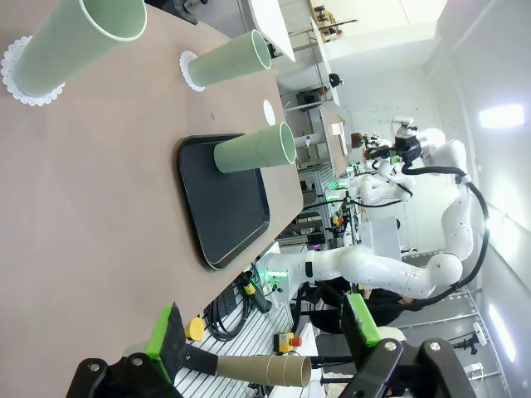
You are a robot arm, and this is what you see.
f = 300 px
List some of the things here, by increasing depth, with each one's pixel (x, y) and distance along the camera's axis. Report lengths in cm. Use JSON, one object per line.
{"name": "light green cup", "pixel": [78, 33], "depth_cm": 18.5}
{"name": "light green cup", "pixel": [249, 53], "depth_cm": 51.6}
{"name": "light green cup", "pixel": [272, 146], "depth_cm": 55.9}
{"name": "white paper doily", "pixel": [187, 57], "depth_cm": 57.9}
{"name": "brown paper cup", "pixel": [297, 369], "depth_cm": 64.5}
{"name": "black tray", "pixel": [227, 212], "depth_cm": 64.6}
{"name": "brown paper cup", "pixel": [275, 371], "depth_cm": 65.6}
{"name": "brown paper cup", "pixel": [252, 368], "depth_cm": 68.3}
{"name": "white paper doily", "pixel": [269, 114], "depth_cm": 99.9}

